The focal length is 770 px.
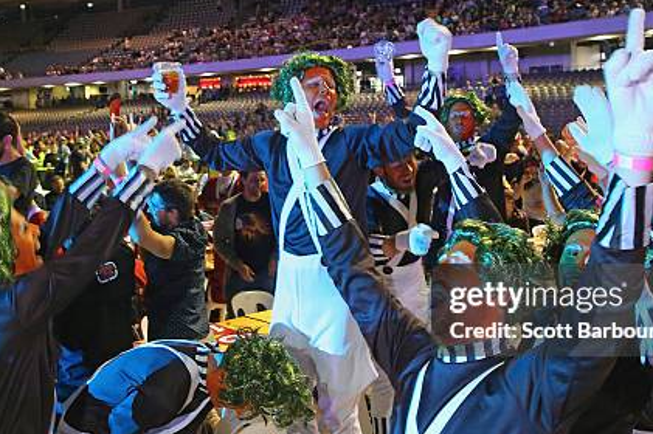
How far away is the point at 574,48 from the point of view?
25998 mm

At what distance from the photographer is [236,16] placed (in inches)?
1475

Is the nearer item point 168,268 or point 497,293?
point 497,293

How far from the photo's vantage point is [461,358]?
5.57 feet

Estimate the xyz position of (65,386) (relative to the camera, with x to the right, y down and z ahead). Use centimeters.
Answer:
(-121, 79, 361)

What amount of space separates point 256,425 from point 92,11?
4488 centimetres

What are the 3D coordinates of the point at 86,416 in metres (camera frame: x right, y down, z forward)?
(-0.87, 0.72, 2.82)

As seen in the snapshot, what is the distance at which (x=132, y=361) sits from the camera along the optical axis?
2768 mm

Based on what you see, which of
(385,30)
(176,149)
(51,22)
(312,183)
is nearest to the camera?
(312,183)

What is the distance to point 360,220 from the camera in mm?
3638

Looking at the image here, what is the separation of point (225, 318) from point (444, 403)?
5388 millimetres

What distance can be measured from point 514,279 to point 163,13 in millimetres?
41780

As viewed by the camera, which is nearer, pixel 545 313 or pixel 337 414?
pixel 545 313

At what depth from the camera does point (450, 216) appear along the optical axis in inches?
185

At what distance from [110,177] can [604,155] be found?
1873mm

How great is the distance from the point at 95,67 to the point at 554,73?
23971 millimetres

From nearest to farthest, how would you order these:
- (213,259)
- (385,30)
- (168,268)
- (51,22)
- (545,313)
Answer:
(545,313), (168,268), (213,259), (385,30), (51,22)

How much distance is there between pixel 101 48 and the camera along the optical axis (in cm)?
3977

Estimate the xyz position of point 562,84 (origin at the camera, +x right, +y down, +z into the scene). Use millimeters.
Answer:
(6693, -3764, 21544)

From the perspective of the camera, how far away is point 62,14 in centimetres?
4475

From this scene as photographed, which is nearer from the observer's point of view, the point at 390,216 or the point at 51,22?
the point at 390,216

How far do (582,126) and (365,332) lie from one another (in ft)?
3.46

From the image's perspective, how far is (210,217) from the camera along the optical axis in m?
9.13
